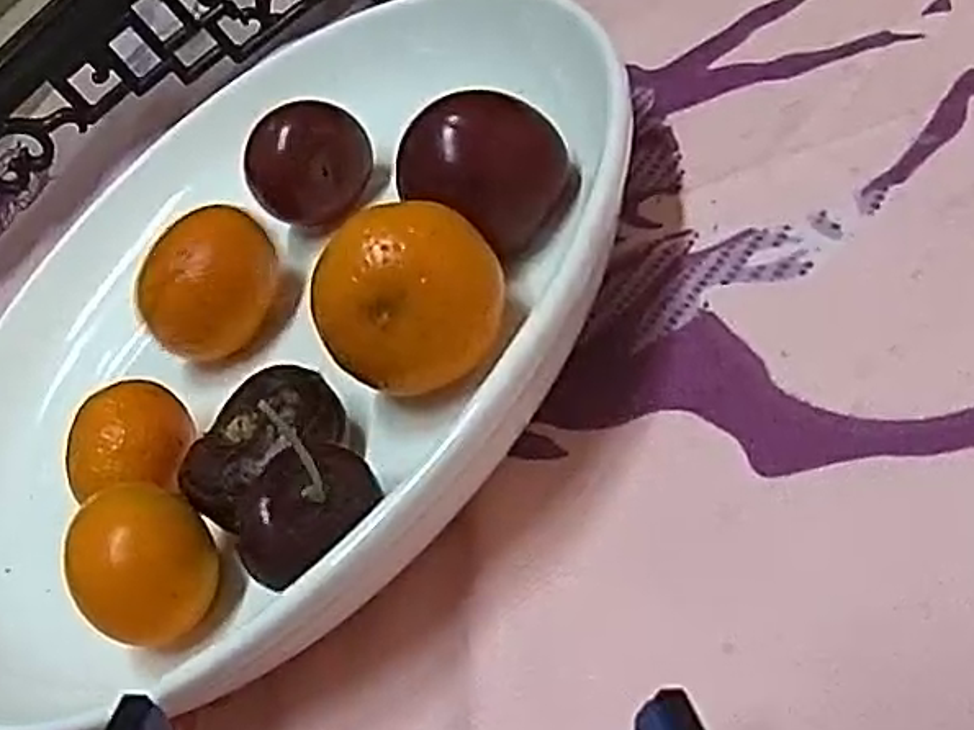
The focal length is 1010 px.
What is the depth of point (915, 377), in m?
0.16
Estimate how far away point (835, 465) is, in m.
0.16
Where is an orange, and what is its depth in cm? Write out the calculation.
Location: (410, 280)
Endpoints: (342, 364), (475, 231)
Apparent size = √((475 - 342)² + (364 - 231)²) = 188 px
True size ≈ 3.8 cm
Distance from the camera = focal length · true size / apparent size = 1010 · 3.8 / 188 = 20.4 cm
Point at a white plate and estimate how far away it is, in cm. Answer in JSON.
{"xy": [0, 650], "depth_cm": 26.1}
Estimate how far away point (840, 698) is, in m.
0.14
